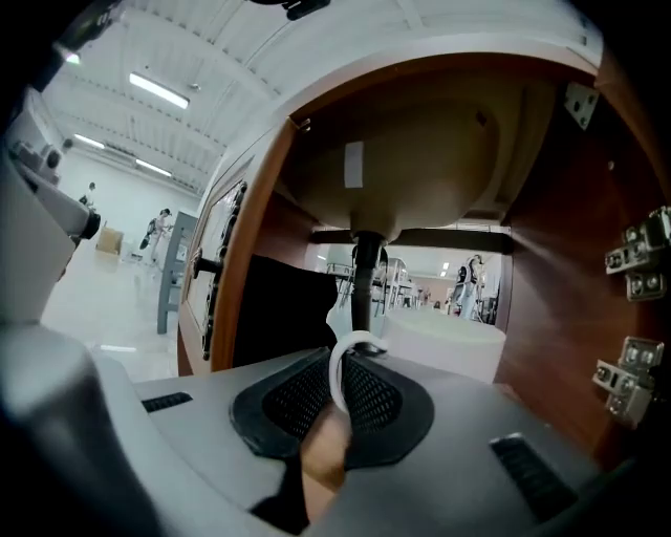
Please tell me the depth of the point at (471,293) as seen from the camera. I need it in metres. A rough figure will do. approx. 2.6 m
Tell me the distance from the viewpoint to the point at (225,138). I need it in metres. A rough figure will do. approx. 2.2 m
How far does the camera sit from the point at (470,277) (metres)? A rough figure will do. approx. 2.6 m
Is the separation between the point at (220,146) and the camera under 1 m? no
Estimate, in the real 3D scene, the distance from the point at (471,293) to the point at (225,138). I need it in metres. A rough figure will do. approx. 5.7 m
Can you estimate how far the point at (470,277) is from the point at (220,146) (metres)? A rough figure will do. approx. 5.7 m
